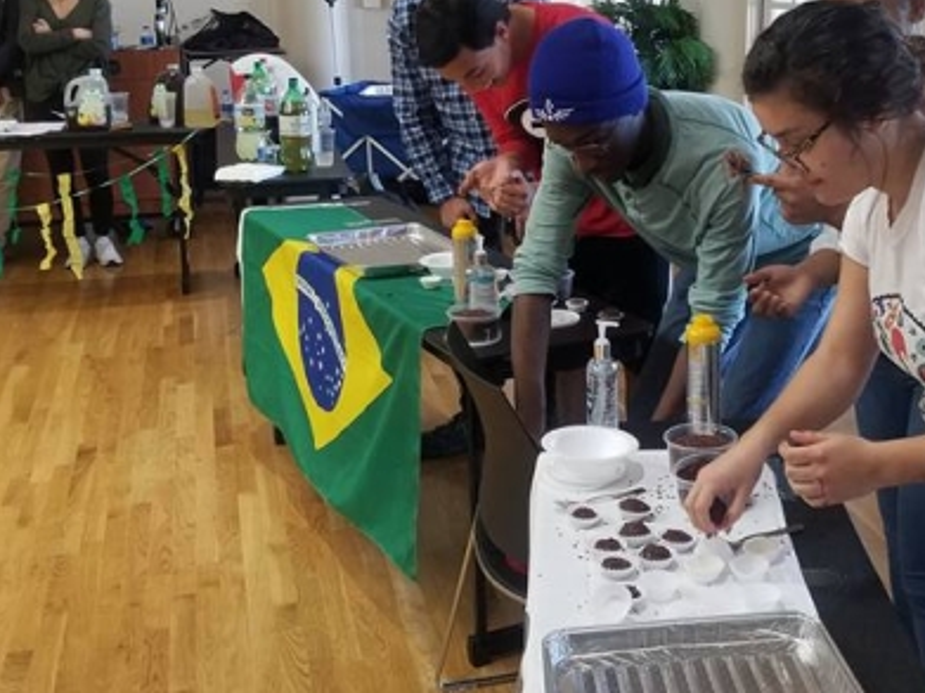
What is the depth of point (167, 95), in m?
5.07
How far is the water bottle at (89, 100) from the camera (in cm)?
498.0
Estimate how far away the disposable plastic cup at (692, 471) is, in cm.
155.7
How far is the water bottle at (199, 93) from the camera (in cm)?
514.5
